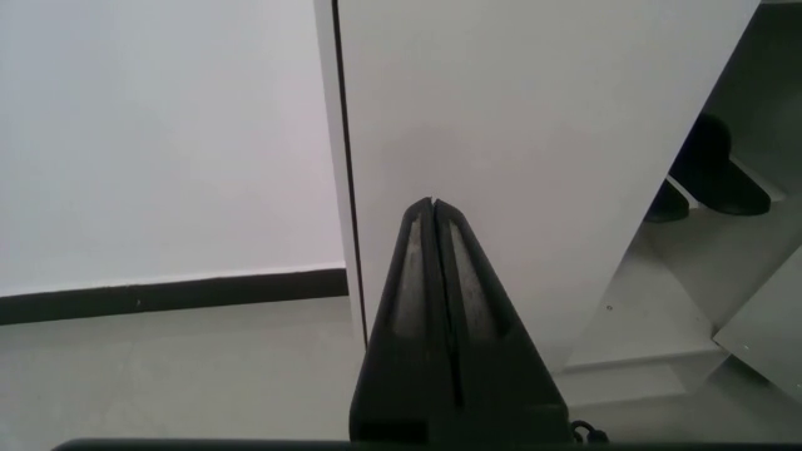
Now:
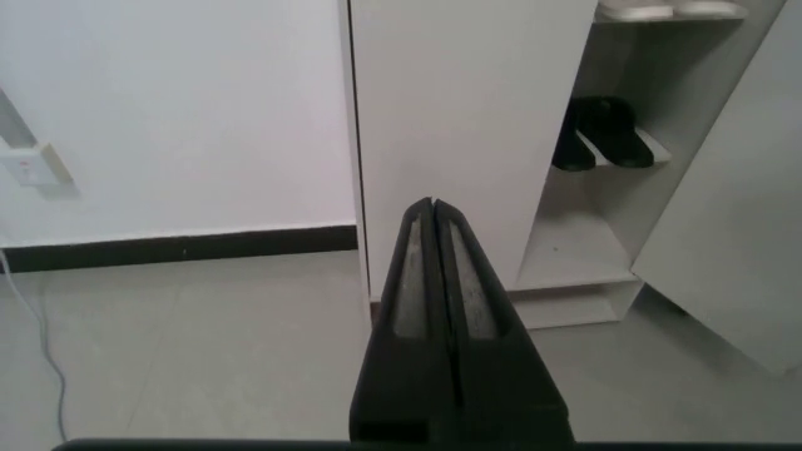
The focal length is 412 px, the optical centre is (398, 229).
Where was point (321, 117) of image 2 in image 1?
[303, 138]
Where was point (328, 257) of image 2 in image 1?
[318, 307]
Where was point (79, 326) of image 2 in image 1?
out of view
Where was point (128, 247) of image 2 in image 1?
[65, 298]
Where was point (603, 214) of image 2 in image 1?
[667, 260]
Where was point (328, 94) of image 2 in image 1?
[312, 109]
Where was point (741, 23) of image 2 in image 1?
out of view
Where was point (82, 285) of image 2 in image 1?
[6, 345]
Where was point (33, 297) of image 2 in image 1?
out of view
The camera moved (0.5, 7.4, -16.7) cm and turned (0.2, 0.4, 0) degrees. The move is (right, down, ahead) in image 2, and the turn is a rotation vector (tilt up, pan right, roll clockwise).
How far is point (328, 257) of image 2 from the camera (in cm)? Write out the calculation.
In image 1: (318, 307)
Lens distortion: small
With the camera's turn undone = (318, 307) rotated by (-0.2, -0.4, 0) degrees = (315, 309)
Disparity in y = 309 − 257 = 52 px
Pixels from centre = 309 − 229 = 80 px
Depth = (focal length × move down − pixels from centre × move ahead) ÷ disparity = (412 × 7.4 − 80 × (-16.7)) ÷ 52 = (3048.8 − (-1336)) ÷ 52 = 4384.8 ÷ 52 = 84.3 cm
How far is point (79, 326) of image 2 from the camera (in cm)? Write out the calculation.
In image 1: out of view, so can't triangulate
Depth ≈ 73.5 cm
